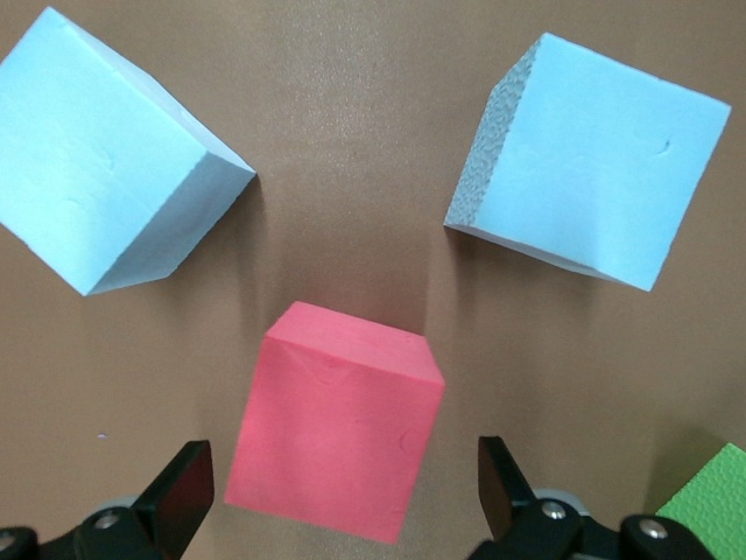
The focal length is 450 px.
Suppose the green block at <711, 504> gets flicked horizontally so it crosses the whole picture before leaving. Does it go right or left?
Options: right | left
left
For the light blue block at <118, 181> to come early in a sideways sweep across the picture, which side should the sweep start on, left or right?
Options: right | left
left
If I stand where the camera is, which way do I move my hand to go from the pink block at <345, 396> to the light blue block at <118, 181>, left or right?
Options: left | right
left
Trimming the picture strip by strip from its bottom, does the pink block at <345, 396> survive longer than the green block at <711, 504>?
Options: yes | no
yes
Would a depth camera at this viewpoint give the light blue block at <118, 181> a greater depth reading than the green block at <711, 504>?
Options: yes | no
no
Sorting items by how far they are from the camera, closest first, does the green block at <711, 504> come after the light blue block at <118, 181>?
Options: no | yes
yes
